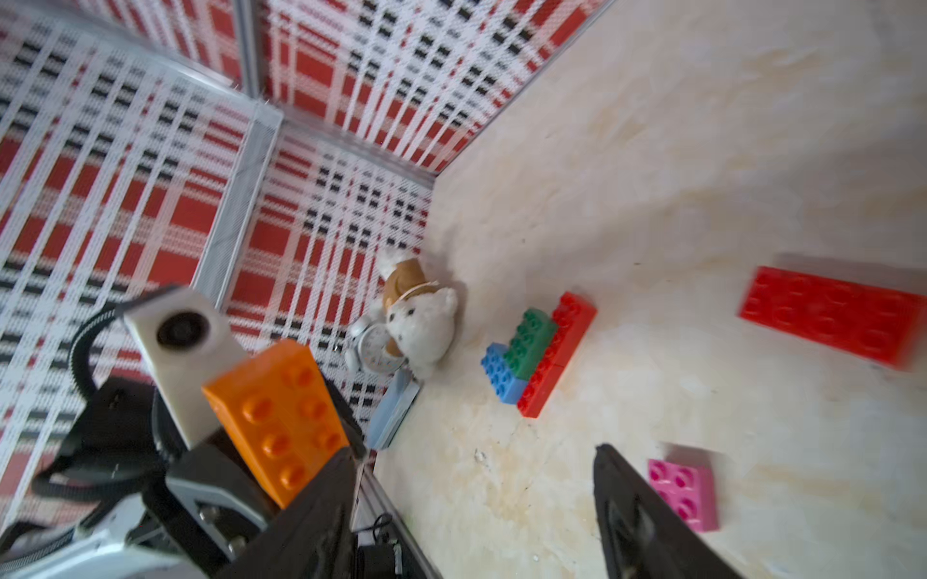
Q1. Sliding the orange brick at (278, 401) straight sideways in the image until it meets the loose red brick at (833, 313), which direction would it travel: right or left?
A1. right

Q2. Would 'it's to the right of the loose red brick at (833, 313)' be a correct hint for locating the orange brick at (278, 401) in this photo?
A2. no

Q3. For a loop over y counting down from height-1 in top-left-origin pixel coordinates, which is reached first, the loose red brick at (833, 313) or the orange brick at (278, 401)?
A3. the orange brick

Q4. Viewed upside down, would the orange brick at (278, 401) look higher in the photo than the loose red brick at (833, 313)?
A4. yes

